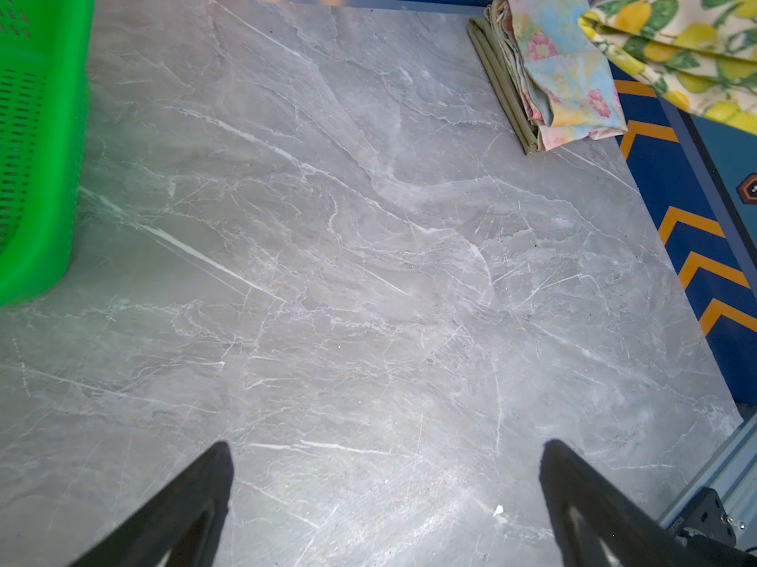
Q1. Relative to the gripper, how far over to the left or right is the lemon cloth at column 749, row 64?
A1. Something like 23.4 cm to the right.

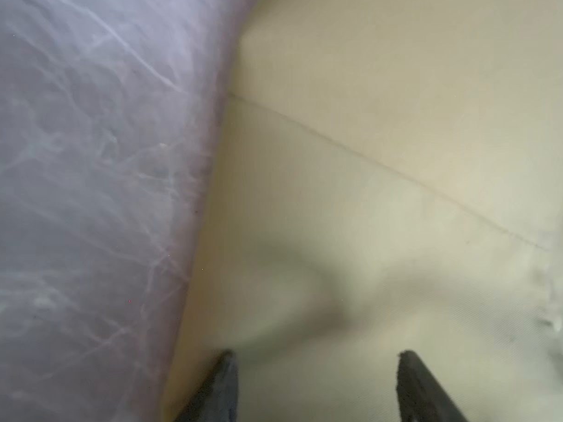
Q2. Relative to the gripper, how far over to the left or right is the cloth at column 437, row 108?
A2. Something like 4.2 cm to the right.

